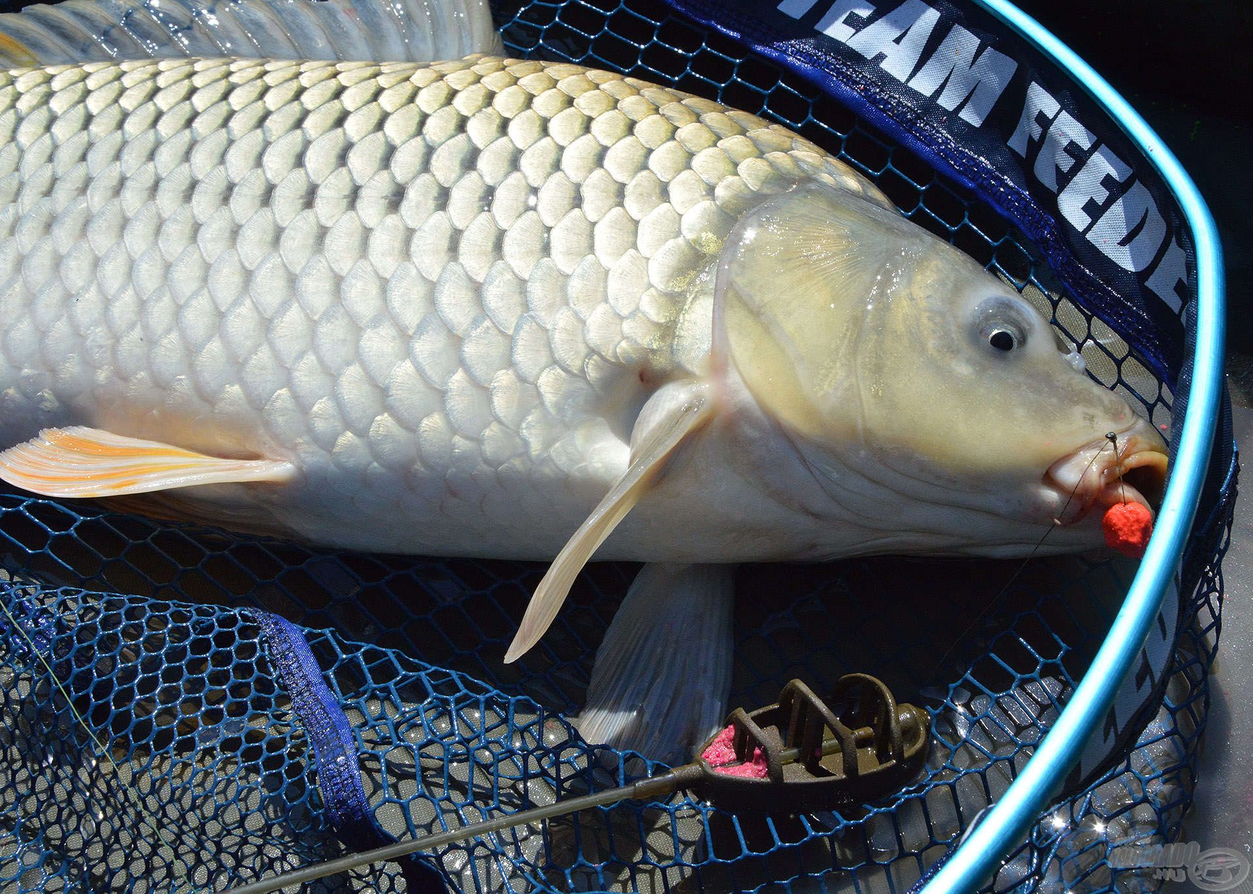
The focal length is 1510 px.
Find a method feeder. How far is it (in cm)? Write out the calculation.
Location: (738, 769)
Endpoints: (232, 889), (928, 724)
Size in the image = sqrt((928 - 232)**2 + (889 - 724)**2) = 715 px
Physical size ~ 16.0 cm
Distance from the camera = focal length * physical size / size in the image = 1510 * 16.0 / 715 = 33.8 cm
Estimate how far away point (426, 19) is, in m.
0.440
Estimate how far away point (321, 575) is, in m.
0.418
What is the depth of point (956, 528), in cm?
36.2
